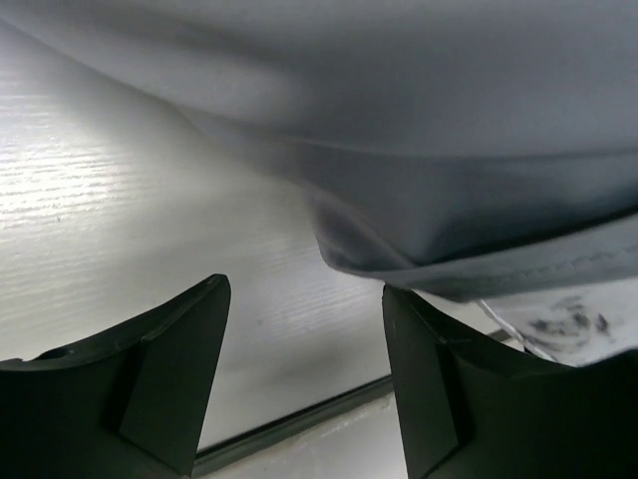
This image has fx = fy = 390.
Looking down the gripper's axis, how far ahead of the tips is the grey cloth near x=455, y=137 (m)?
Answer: About 0.017 metres.
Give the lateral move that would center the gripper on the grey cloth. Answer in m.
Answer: It's 0.047 metres right.
